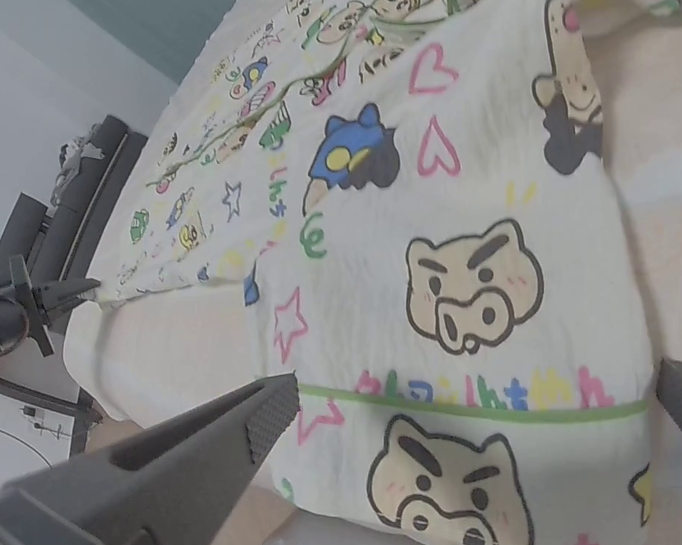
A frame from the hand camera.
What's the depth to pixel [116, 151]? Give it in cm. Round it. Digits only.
210
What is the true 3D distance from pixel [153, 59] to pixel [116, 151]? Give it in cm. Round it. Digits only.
65
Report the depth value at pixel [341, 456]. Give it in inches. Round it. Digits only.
5
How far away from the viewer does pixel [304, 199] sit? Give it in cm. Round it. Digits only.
18
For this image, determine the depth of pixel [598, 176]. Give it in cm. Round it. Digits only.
9
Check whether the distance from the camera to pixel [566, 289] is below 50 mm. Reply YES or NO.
NO
